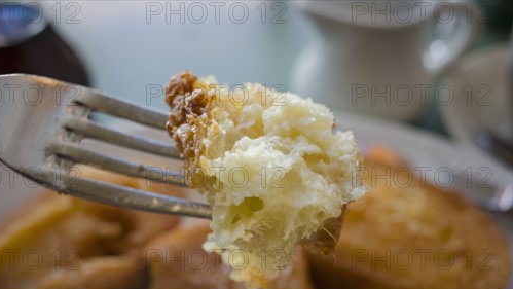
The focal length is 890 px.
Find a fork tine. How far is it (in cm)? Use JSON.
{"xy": [129, 197], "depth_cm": 24.3}
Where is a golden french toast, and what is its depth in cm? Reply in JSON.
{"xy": [262, 168], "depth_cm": 21.2}
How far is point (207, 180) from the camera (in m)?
0.217
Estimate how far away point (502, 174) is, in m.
0.323
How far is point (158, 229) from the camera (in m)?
0.308
